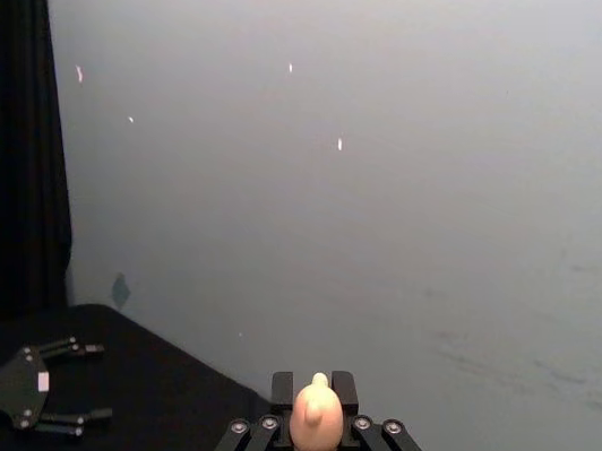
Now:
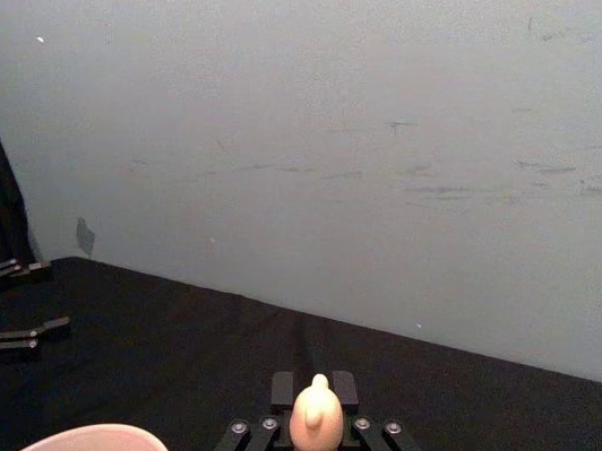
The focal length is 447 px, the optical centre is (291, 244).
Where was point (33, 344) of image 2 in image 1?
[79, 432]
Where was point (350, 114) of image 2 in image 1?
[393, 272]
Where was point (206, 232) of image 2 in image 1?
[237, 326]
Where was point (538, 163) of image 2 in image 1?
[552, 367]
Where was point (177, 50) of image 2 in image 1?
[251, 169]
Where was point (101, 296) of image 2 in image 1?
[125, 359]
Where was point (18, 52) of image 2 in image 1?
[107, 122]
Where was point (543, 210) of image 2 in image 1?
[550, 408]
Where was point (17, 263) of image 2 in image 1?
[75, 343]
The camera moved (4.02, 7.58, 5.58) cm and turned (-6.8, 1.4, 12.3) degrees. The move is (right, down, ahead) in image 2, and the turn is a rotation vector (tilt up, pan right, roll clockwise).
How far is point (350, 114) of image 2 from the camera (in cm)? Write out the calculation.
Same point in image 1: (393, 272)
Lens distortion: small
Corrected for the turn = (393, 272) rotated by (6.8, -1.4, -12.3) degrees = (380, 198)
Shift in y = 198 − 114 = 84 px
Pixels from centre = 198 − 244 = -46 px
Depth = (focal length × move down − pixels from centre × move ahead) ÷ shift = (447 × 7.58 − (-46) × 5.58) ÷ 84 = (3388.26 − (-256.68)) ÷ 84 = 3644.94 ÷ 84 = 43.4 cm
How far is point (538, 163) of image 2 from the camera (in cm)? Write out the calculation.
Same point in image 1: (552, 367)
Lens distortion: small
Corrected for the turn = (552, 367) rotated by (6.8, -1.4, -12.3) degrees = (547, 256)
Shift in y = 256 − 163 = 93 px
Pixels from centre = 256 − 244 = 12 px
Depth = (focal length × move down − pixels from centre × move ahead) ÷ shift = (447 × 7.58 − 12 × 5.58) ÷ 93 = (3388.26 − 66.96) ÷ 93 = 3321.3 ÷ 93 = 35.7 cm
